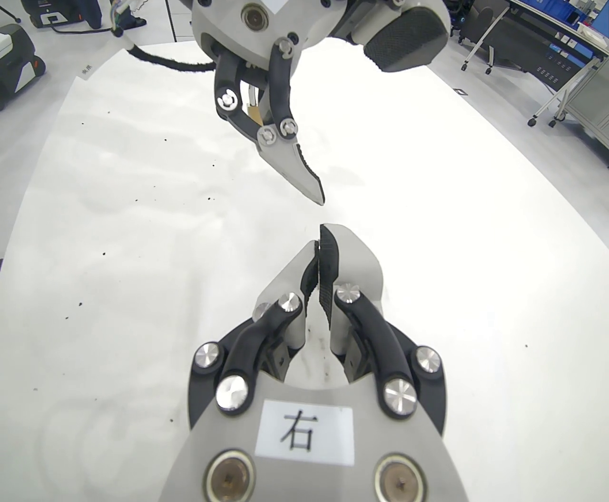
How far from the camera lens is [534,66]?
6.491 feet

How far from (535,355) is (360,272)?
0.614ft

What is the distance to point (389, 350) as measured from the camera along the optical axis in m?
0.07

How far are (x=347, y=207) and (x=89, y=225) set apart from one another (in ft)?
0.77

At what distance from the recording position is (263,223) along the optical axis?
0.667 ft

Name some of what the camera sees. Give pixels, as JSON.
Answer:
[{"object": "white label", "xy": [304, 433]}]

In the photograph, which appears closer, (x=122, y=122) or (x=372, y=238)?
(x=372, y=238)

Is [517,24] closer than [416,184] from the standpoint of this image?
No

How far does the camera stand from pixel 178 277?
0.17 metres

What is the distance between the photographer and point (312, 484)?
46mm

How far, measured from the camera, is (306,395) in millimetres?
59

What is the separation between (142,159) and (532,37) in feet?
11.14

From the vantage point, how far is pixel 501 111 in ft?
6.51

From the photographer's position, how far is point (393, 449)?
0.05 meters

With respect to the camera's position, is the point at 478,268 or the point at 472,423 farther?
the point at 478,268

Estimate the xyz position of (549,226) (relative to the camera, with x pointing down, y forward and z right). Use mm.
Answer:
(-13, 241, 264)

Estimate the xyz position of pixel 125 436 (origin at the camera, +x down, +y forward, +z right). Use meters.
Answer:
(0.115, 0.118, -0.109)

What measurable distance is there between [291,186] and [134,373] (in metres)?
0.19
